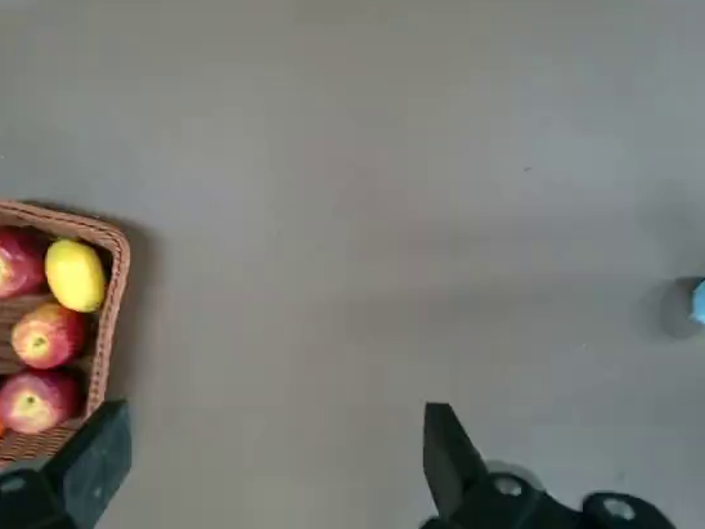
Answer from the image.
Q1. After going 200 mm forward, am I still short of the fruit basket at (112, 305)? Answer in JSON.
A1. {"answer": true}

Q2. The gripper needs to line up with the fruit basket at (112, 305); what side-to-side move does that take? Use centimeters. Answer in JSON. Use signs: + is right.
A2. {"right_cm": -20.9}

